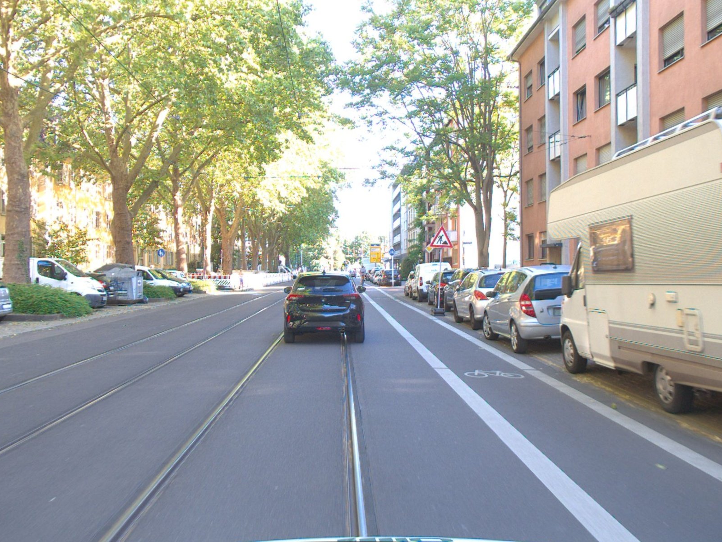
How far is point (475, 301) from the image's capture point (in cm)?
1927

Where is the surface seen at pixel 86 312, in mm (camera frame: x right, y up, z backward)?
(-9424, -1363, -24974)

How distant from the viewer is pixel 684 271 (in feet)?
24.7

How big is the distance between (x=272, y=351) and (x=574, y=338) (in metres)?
5.66

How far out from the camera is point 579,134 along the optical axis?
107ft

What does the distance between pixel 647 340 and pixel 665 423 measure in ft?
3.69

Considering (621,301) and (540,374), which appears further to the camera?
(540,374)

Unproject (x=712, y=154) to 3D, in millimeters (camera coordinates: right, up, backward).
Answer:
(3298, 1043, -6844)

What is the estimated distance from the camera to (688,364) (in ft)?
24.9

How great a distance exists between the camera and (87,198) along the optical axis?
6378cm

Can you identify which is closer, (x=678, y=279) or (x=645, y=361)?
(x=678, y=279)

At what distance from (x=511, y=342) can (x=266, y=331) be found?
5952 millimetres

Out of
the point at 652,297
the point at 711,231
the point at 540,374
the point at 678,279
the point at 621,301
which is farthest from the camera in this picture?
the point at 540,374

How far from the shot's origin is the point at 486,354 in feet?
43.9

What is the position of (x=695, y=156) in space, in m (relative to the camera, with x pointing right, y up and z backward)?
(3.29, 1.07, -7.16)

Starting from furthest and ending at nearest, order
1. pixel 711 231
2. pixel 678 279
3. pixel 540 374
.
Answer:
pixel 540 374
pixel 678 279
pixel 711 231

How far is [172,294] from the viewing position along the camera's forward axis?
1499 inches

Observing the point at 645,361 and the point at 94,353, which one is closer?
the point at 645,361

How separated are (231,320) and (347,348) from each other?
8.39 metres

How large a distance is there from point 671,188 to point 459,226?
56.6 m

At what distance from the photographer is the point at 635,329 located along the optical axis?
8.83 meters

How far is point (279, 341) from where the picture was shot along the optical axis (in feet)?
50.8

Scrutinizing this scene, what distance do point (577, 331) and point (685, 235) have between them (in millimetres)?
3847
